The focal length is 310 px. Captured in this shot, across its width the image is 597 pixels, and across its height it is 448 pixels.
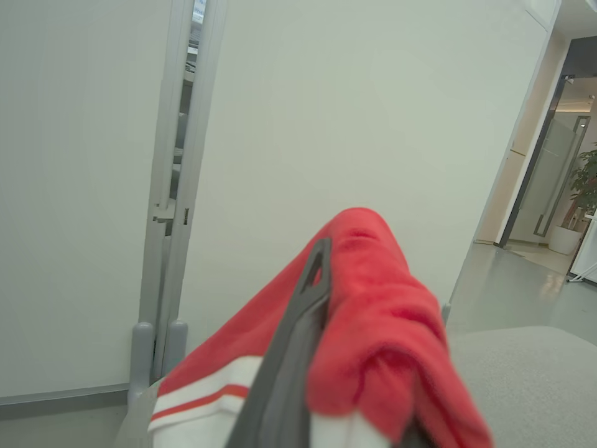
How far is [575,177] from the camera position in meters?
3.63

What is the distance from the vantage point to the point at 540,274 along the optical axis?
109.40 inches

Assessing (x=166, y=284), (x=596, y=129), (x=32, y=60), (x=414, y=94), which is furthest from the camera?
(x=596, y=129)

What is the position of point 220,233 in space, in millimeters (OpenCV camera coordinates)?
(-160, 21, 652)

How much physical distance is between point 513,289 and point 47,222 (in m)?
2.71

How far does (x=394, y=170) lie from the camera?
775mm

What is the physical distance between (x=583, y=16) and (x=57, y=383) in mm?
4535

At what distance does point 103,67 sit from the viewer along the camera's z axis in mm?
494

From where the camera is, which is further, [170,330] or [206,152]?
[170,330]

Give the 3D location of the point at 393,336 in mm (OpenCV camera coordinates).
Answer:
(19, 23, 60)

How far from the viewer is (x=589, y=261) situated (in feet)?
8.68

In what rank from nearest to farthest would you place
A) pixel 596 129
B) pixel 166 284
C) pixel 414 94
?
pixel 166 284 < pixel 414 94 < pixel 596 129

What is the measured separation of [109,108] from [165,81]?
3.93 inches

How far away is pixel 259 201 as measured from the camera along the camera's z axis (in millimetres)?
661

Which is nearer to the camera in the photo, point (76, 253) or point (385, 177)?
point (76, 253)

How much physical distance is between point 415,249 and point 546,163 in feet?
12.31

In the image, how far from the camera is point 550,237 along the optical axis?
387.5cm

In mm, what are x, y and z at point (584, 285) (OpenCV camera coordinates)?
(2787, 608, 2662)

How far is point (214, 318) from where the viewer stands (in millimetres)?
706

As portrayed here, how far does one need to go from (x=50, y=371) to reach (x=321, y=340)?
30.28 inches

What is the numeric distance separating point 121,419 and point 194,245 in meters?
0.41

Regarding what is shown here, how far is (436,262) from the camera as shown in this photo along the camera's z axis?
0.96 metres

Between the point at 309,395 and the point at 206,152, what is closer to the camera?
the point at 309,395
